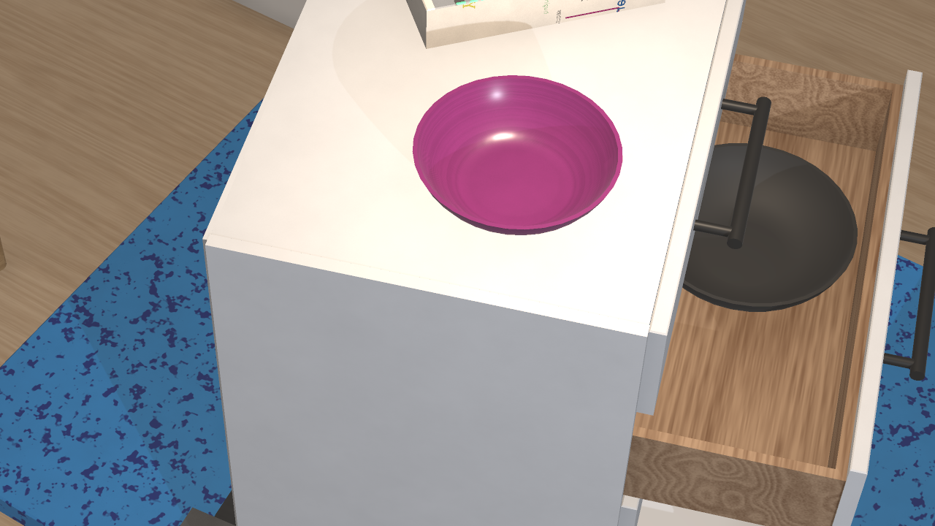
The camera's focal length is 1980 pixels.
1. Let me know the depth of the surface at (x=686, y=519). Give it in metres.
1.65 m.
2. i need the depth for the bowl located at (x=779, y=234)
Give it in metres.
1.57 m.
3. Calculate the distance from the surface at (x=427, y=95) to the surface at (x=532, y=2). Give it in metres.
0.10 m.
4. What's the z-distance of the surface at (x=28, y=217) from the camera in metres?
3.02 m.
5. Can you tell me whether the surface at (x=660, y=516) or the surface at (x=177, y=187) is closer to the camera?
The surface at (x=660, y=516).
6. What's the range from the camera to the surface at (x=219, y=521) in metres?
1.77 m.
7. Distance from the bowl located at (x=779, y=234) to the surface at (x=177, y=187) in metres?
0.71 m.
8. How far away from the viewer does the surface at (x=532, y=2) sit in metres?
1.41 m.
